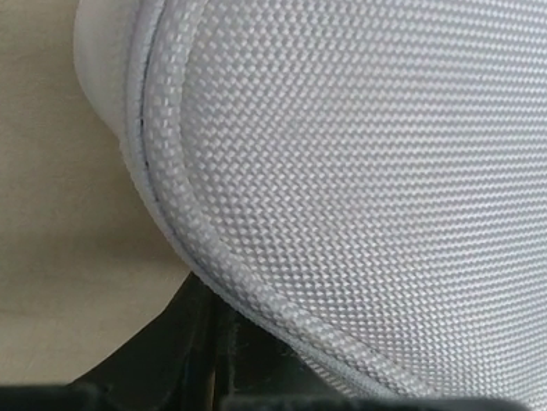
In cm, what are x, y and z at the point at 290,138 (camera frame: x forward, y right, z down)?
(9.1, 0.3, -1.1)

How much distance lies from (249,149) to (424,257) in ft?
0.138

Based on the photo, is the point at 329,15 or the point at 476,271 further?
the point at 476,271

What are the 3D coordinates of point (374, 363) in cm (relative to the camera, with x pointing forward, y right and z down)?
(10.4, 1.9, 3.0)

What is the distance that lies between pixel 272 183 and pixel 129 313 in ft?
0.352

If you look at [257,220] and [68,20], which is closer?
[257,220]

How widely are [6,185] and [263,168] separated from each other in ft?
0.314

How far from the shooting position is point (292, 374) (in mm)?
79

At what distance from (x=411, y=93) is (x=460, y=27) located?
0.016m

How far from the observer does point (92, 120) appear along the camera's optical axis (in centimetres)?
15.5

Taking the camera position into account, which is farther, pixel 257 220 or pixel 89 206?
pixel 89 206

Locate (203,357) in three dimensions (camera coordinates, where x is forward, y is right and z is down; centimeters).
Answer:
(8.8, -1.1, 2.5)

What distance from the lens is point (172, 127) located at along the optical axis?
0.083m

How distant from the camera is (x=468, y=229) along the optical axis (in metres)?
0.110

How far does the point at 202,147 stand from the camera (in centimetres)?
8.6

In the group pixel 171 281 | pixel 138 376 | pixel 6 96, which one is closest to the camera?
pixel 138 376

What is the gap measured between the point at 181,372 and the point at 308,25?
0.058 meters

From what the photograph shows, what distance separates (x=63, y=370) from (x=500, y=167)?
14.5 cm

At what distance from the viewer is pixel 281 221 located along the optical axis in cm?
9.2

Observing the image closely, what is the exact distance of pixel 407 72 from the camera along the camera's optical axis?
98 mm

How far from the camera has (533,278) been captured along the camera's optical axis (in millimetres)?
122

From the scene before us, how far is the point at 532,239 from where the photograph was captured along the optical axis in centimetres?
11.9

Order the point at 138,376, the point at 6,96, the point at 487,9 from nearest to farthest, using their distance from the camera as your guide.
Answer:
1. the point at 138,376
2. the point at 487,9
3. the point at 6,96
